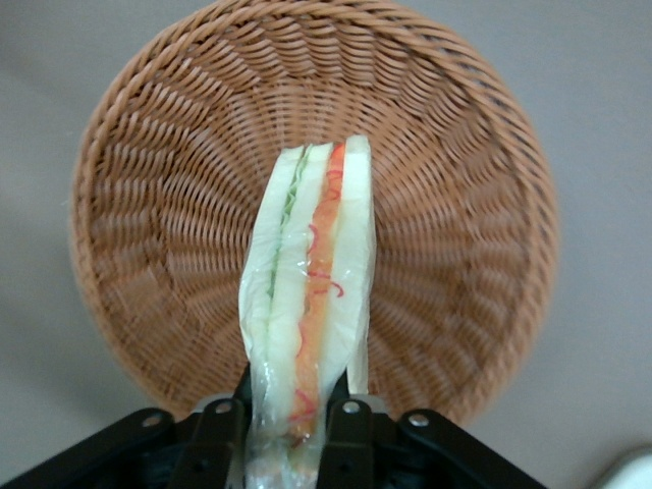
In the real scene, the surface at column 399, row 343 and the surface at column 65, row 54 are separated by 31 cm, point to point.
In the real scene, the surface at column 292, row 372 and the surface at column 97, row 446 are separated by 6 cm, point to point.
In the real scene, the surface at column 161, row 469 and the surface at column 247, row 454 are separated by 3 cm, point to point.
